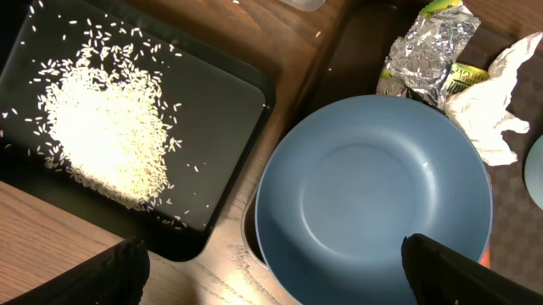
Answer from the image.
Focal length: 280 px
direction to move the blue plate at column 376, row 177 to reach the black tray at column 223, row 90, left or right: left
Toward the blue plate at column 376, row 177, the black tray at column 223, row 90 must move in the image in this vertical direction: down.
